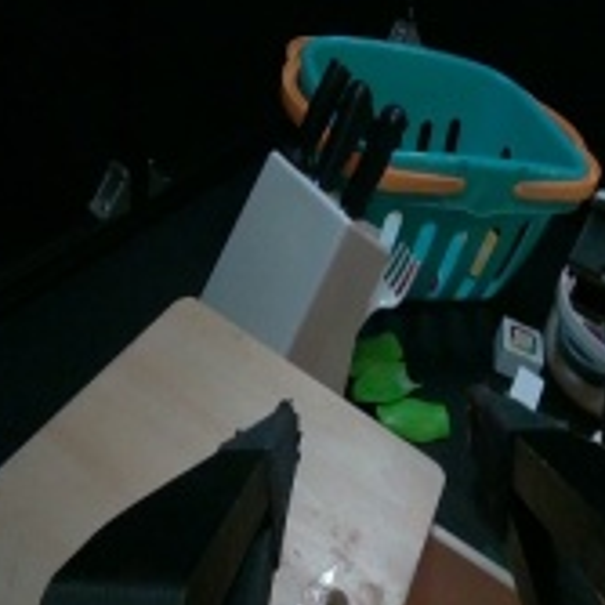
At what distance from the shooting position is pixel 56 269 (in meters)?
0.443

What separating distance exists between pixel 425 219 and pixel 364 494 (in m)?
0.230

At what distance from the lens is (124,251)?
19.00 inches

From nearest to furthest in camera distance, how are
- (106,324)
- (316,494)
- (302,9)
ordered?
(316,494), (106,324), (302,9)

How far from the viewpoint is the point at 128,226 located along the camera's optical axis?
19.44 inches

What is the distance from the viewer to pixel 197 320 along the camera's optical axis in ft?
0.894

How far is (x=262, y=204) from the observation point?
337 mm

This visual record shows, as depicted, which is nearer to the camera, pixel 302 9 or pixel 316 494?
pixel 316 494

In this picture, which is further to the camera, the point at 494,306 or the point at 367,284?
the point at 494,306

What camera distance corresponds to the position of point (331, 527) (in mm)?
215

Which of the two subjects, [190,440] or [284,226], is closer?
[190,440]

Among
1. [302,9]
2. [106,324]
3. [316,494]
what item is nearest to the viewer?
[316,494]

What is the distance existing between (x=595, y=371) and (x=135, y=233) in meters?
0.383

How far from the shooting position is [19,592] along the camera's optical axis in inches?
7.26

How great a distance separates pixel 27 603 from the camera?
0.183 m

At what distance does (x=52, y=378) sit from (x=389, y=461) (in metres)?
0.248

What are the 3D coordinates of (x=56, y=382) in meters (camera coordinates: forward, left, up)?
(0.384, 0.160, -0.039)

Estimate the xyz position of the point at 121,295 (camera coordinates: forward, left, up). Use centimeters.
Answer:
(44.7, 13.7, 0.4)

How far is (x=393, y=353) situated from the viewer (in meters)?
0.435

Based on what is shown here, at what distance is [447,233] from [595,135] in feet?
1.581

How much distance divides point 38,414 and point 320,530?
228 mm

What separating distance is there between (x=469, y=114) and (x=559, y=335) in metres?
0.197

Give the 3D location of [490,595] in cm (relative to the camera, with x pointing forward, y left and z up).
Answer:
(23.7, -8.2, -9.6)
